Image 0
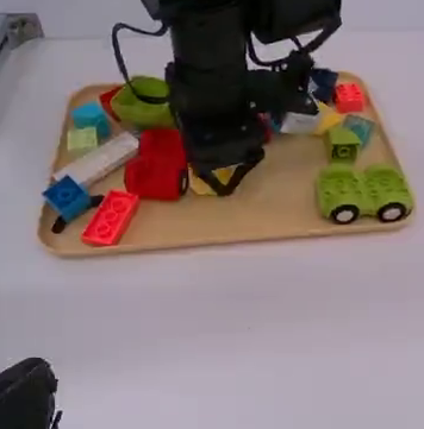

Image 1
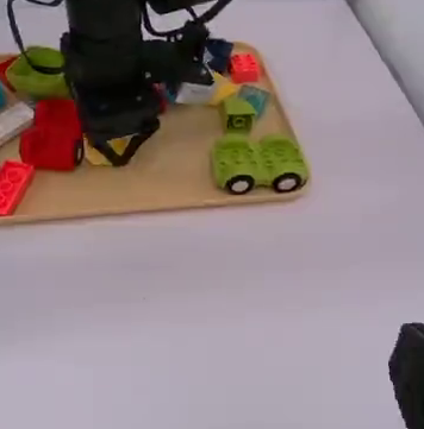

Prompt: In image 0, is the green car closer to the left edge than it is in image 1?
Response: No.

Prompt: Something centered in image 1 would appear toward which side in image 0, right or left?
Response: Right.

